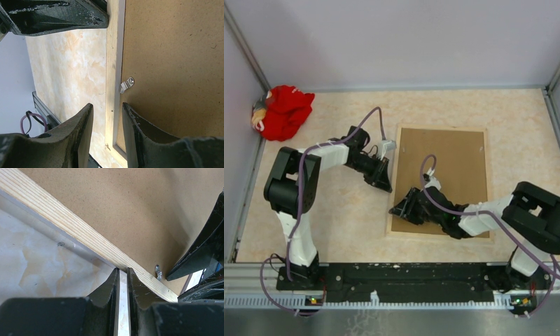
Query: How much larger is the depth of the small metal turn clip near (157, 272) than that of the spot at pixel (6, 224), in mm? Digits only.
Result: 83
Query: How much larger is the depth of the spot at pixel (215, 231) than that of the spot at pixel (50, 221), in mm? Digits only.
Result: 44
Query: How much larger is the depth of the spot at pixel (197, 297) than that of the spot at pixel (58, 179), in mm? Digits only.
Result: 58
